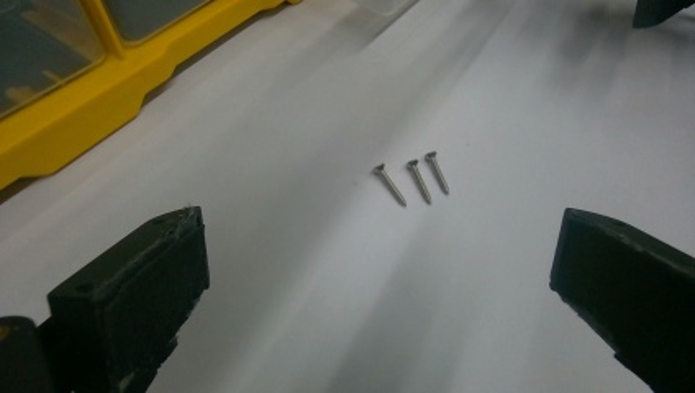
<question>Where in the image can you see the screws?</question>
<answer>420,182</answer>
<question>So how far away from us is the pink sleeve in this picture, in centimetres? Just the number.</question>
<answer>No pink sleeve in view.</answer>
